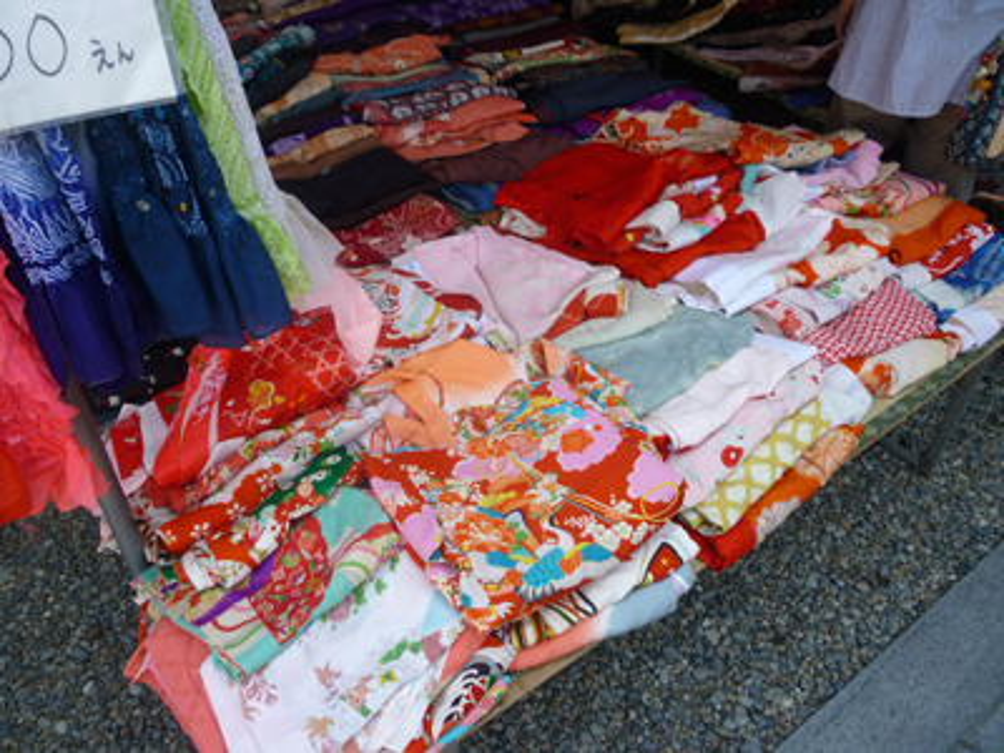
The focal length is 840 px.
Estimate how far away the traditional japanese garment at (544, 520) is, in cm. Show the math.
Opposite edges: (409, 554), (644, 433)
Physical size ≈ 40.9 cm
Size in pixels = √((644 - 409)² + (554 - 433)²) = 264 px
Depth = focal length × physical size / size in pixels = 840 × 40.9 / 264 = 130.1 cm
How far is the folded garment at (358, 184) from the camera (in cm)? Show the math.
Opposite edges: (279, 183), (438, 184)
Physical size ≈ 36.7 cm
Size in pixels = √((438 - 279)² + (184 - 183)²) = 159 px
Depth = focal length × physical size / size in pixels = 840 × 36.7 / 159 = 193.9 cm
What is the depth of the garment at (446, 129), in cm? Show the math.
Opposite edges: (383, 145), (526, 106)
Physical size ≈ 37.4 cm
Size in pixels = √((526 - 383)² + (145 - 106)²) = 148 px
Depth = focal length × physical size / size in pixels = 840 × 37.4 / 148 = 212.3 cm
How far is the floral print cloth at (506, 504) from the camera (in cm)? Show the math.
Opposite edges: (411, 555), (649, 436)
Physical size ≈ 41.1 cm
Size in pixels = √((649 - 411)² + (555 - 436)²) = 266 px
Depth = focal length × physical size / size in pixels = 840 × 41.1 / 266 = 129.8 cm
